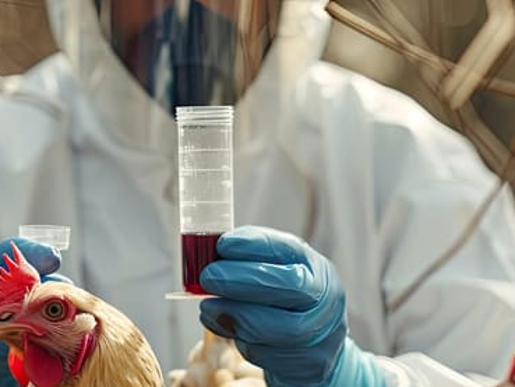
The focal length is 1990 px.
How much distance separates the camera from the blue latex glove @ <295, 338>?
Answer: It's 118 cm away.
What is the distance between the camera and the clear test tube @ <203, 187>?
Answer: I'd say 119 cm.
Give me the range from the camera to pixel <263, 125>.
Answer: Approximately 144 cm.
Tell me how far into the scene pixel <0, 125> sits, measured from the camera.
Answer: Somewhere near 155 cm.
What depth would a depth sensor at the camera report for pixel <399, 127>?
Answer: The depth is 148 cm.
